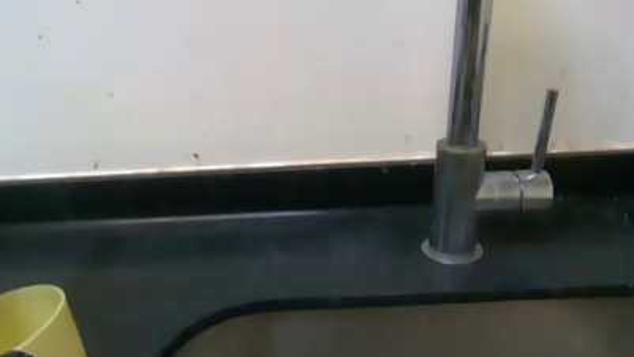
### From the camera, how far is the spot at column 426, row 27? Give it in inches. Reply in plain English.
The spot at column 426, row 27 is at a depth of 19.1in.

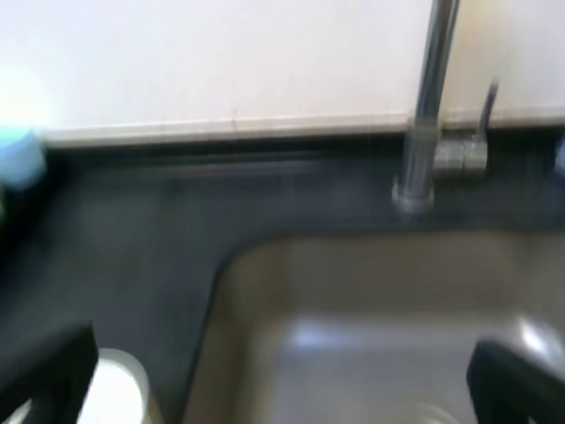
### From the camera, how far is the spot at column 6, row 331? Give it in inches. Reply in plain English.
The spot at column 6, row 331 is at a depth of 12.8in.

